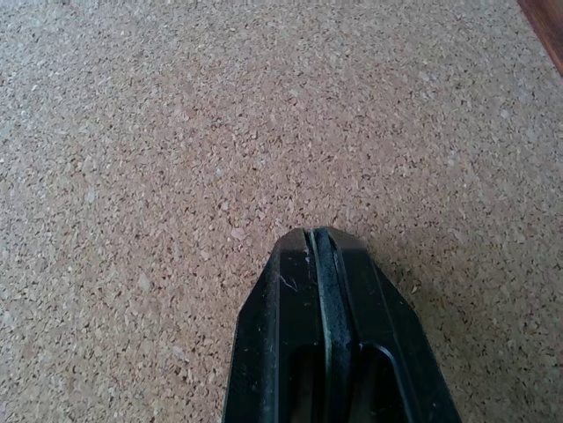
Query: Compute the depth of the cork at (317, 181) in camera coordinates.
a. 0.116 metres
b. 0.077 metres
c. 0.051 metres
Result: a. 0.116 metres
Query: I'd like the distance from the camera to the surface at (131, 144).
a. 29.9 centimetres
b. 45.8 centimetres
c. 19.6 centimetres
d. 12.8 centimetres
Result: d. 12.8 centimetres
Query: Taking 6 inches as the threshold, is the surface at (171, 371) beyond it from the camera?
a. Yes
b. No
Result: b. No
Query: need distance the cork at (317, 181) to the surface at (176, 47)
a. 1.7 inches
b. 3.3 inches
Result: b. 3.3 inches
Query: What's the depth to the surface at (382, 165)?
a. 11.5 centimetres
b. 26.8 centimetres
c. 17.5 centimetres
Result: a. 11.5 centimetres
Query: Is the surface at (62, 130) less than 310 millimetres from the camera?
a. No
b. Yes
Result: b. Yes
